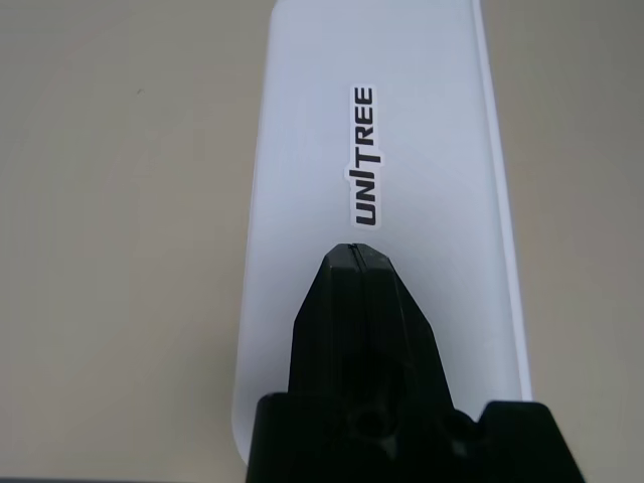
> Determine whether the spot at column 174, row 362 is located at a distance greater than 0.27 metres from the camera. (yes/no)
no
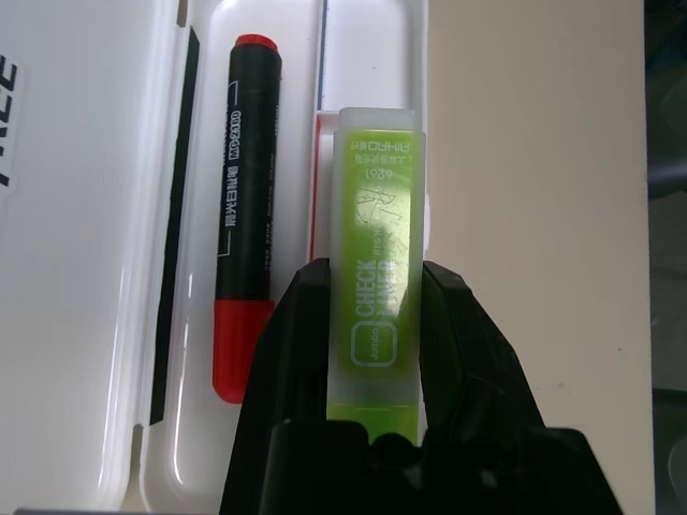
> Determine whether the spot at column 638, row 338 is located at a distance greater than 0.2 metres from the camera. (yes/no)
no
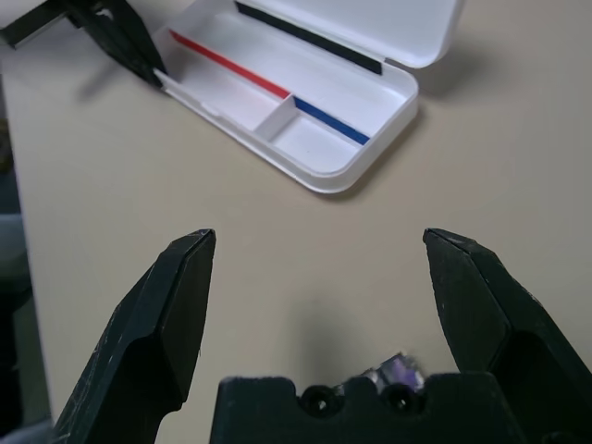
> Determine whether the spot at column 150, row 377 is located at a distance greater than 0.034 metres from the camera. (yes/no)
yes
